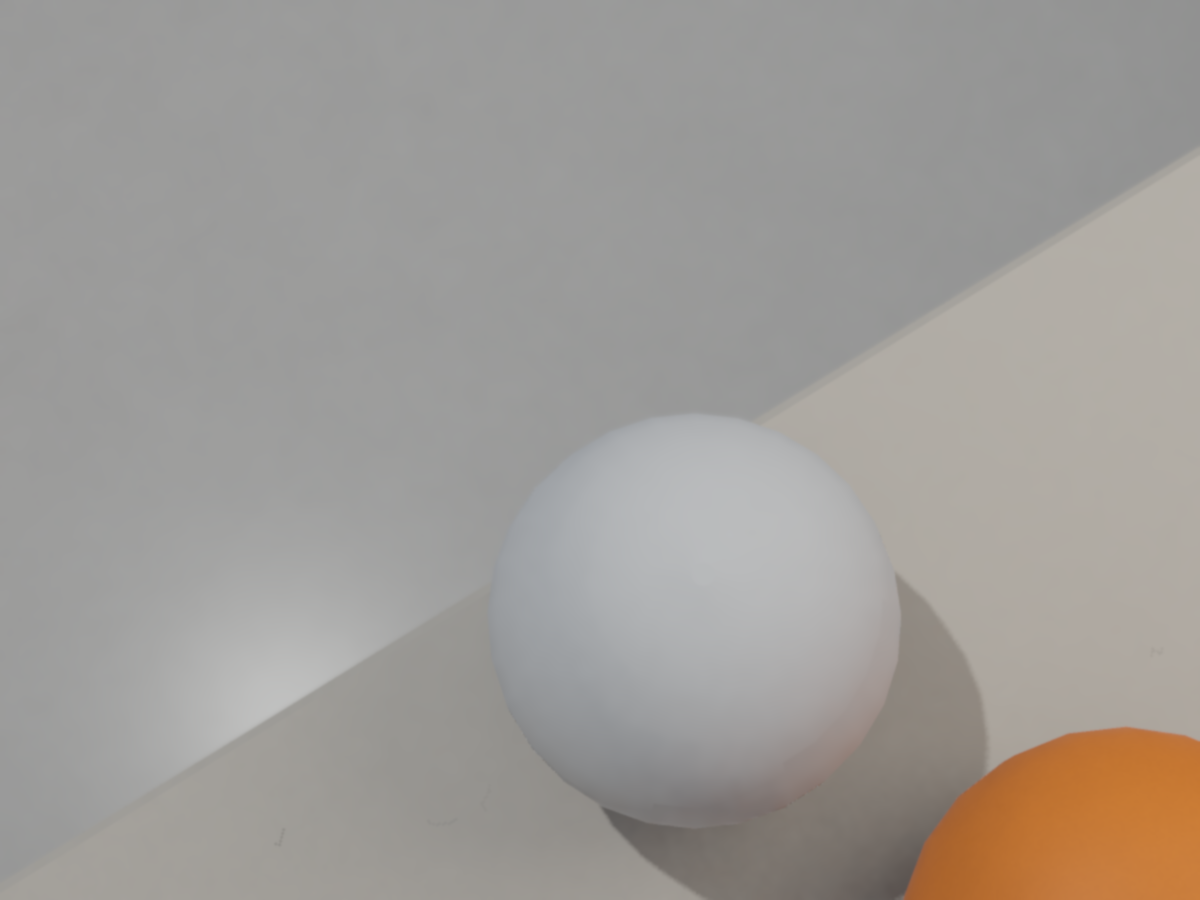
[request] Which is the more faraway one, pixel <649, 679> or pixel <198, 348>?
Options: pixel <649, 679> | pixel <198, 348>
[reply] pixel <198, 348>
[request] Pixel <273, 527> closer than pixel <686, 470>?
Options: Yes | No
[reply] No
[request] please estimate depth for pixel <767, 743>
Options: 100.8 cm | 14.1 cm | 27.1 cm | 52.3 cm
[reply] 27.1 cm
